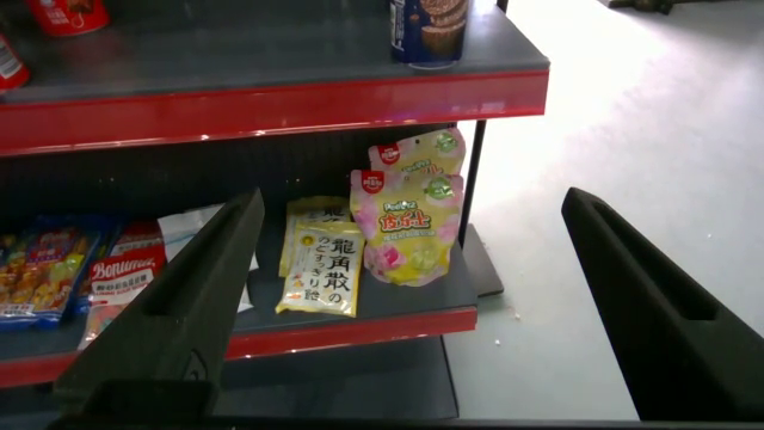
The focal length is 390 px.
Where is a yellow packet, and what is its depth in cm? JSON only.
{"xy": [322, 280], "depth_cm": 68.2}
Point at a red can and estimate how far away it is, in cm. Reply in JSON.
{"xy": [67, 17], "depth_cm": 41.3}
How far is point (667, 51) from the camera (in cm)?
267.5
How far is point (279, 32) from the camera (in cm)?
41.7
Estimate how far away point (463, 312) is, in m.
0.675
